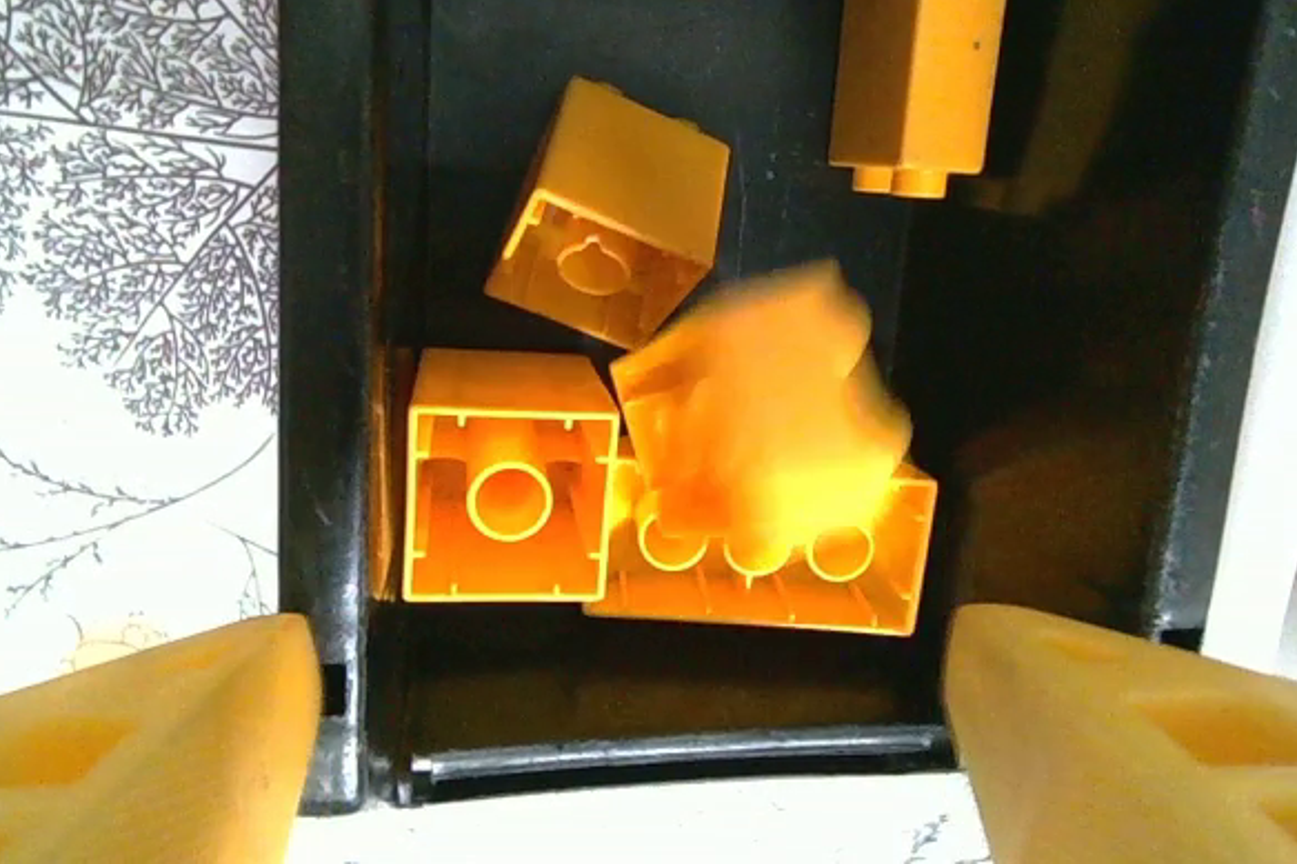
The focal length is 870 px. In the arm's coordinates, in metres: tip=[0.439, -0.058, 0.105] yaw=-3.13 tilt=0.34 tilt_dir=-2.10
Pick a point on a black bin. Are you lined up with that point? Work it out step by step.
Black bin: at (332, 245)
Spot straight below the gripper: (579, 505)
Offset right in the picture ≈ -0.029 m
Offset up in the picture ≈ 0.044 m
Picture right, in the arm's axes = (cos(yaw), sin(yaw)) = (cos(-3.13), sin(-3.13)) = (-1.000, -0.012)
Picture up, in the arm's axes = (-sin(yaw), cos(yaw)) = (0.012, -1.000)
Move = offset right × picture right + offset up × picture up = -0.029 × (-1.000, -0.012) + 0.044 × (0.012, -1.000) = (0.030, -0.044) m
Target = tip + move = (0.439, -0.058) + (0.030, -0.044) = (0.469, -0.102) m
Length of the move = √(0.030² + (-0.044)²) = 0.053 m
Lined up (within 0.02 m)? 0.053 ≥ 0.02, so no
